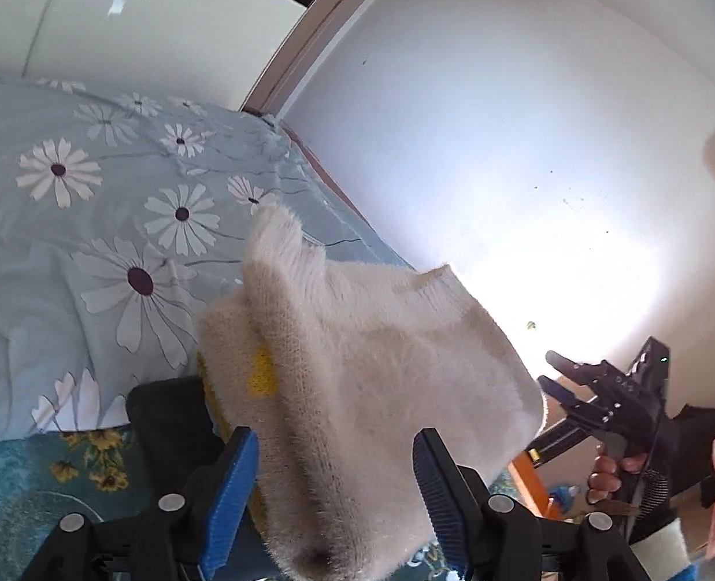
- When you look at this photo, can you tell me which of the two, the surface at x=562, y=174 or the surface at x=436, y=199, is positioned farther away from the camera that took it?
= surface at x=436, y=199
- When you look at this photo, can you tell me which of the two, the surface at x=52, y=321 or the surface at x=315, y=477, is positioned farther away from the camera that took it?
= surface at x=52, y=321
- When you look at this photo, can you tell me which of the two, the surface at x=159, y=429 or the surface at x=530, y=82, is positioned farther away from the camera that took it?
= surface at x=530, y=82
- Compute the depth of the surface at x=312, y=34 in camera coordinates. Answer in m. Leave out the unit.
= 2.04
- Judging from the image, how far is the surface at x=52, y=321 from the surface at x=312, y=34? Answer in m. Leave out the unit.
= 2.57
